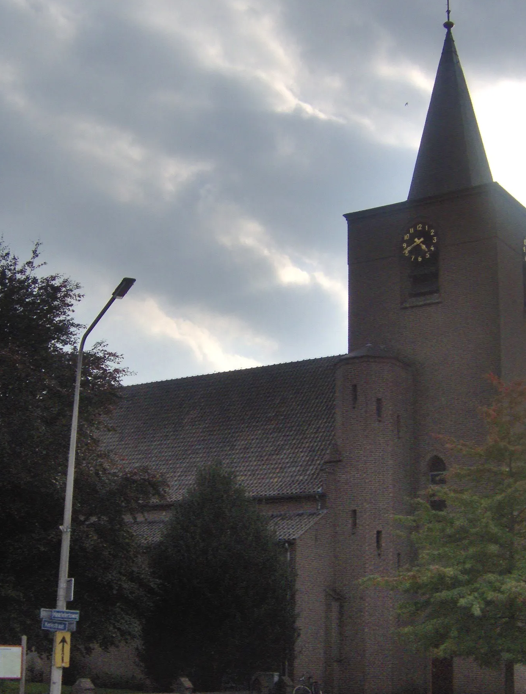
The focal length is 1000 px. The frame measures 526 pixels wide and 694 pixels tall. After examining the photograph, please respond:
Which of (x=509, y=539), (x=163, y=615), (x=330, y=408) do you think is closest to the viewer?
(x=509, y=539)

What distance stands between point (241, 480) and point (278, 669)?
8.35 meters

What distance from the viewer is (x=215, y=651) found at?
3189 cm

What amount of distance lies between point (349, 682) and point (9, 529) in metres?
13.9

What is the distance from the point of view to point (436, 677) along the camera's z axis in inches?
1479

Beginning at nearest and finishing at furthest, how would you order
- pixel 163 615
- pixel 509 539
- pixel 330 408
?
pixel 509 539
pixel 163 615
pixel 330 408

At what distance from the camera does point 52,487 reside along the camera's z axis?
28.9 meters

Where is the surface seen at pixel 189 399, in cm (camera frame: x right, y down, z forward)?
(-347, 247, 4747)

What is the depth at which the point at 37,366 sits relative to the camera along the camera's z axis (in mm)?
29906

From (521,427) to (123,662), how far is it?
1831 centimetres

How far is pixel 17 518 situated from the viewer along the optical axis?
94.8 feet

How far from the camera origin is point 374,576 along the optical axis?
94.1 feet

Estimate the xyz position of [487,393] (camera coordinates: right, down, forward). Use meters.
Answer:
(8.29, 1.74, 37.25)

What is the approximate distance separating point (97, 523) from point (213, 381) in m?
18.1

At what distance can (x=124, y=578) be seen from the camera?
30.0 metres

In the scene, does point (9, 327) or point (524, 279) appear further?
point (524, 279)

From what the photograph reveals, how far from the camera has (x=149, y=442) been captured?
46278 millimetres

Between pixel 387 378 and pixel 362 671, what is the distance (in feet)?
34.8

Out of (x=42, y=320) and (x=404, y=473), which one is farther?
(x=404, y=473)

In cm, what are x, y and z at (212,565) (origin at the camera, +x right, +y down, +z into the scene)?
(-161, 695, 3189)

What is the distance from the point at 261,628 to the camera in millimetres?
31760

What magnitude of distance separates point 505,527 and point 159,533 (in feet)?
47.3
